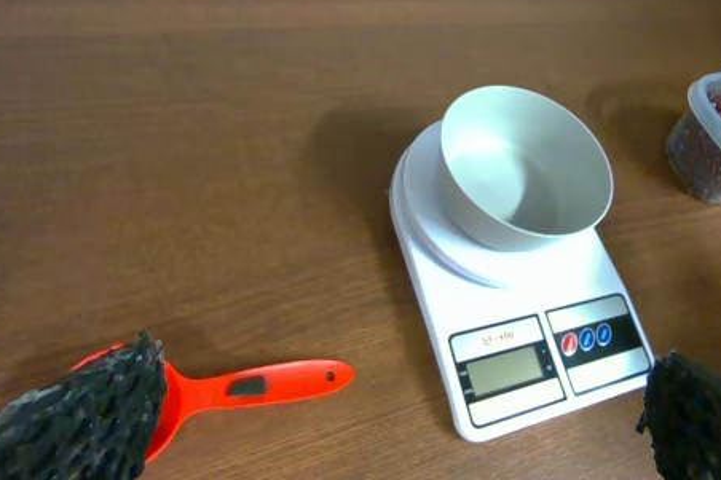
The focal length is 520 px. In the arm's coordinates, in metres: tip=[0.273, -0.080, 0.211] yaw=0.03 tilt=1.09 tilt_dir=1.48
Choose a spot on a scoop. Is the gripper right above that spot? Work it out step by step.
Scoop: pixel (246, 381)
Spot straight below the gripper: below the image
Offset right in the image ≈ -0.042 m
Offset up in the image ≈ 0.050 m
Image right, in the arm's axes = (cos(yaw), sin(yaw)) = (cos(0.03), sin(0.03)) = (1.000, 0.030)
Image up, in the arm's axes = (-sin(yaw), cos(yaw)) = (-0.030, 1.000)
Move = offset right · image right + offset up · image up = -0.042 · (1.000, 0.030) + 0.050 · (-0.030, 1.000) = (-0.044, 0.049) m
Target = tip + move = (0.273, -0.080) + (-0.044, 0.049) = (0.229, -0.031) m
Length of the move = √((-0.044)² + 0.049²) = 0.066 m
Lined up (within 0.02 m)? 0.066 ≥ 0.02, so no
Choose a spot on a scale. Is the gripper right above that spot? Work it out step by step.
Scale: pixel (541, 361)
Spot straight below the gripper: below the image
Offset right in the image ≈ 0.136 m
Offset up in the image ≈ 0.079 m
Image right, in the arm's axes = (cos(yaw), sin(yaw)) = (cos(0.03), sin(0.03)) = (1.000, 0.030)
Image up, in the arm's axes = (-sin(yaw), cos(yaw)) = (-0.030, 1.000)
Move = offset right · image right + offset up · image up = 0.136 · (1.000, 0.030) + 0.079 · (-0.030, 1.000) = (0.134, 0.083) m
Target = tip + move = (0.273, -0.080) + (0.134, 0.083) = (0.407, 0.003) m
Length of the move = √(0.134² + 0.083²) = 0.158 m
Lined up (within 0.02 m)? 0.158 ≥ 0.02, so no
